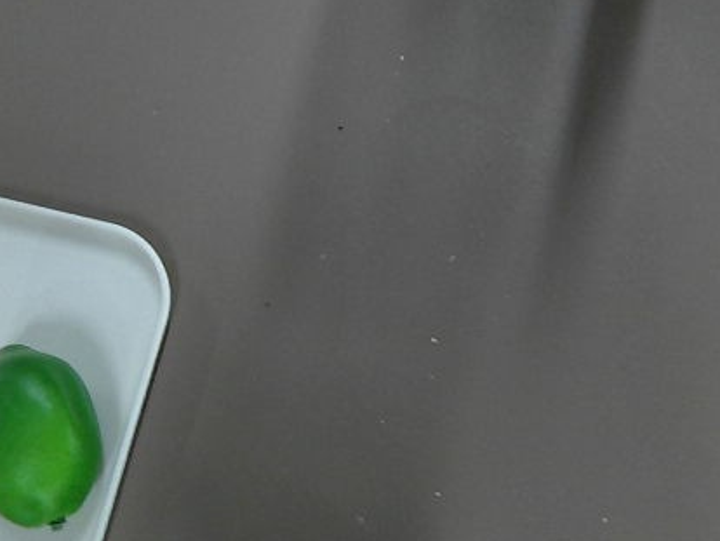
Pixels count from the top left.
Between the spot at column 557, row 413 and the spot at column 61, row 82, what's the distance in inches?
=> 10.6 in
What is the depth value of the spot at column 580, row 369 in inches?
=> 13.4 in
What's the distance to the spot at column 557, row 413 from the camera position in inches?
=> 13.3 in
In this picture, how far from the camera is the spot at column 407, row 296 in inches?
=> 13.8 in
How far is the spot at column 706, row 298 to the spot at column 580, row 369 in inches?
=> 2.5 in
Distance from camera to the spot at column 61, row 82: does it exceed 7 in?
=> yes
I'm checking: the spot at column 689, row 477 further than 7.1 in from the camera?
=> yes
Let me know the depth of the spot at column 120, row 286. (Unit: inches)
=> 14.1 in
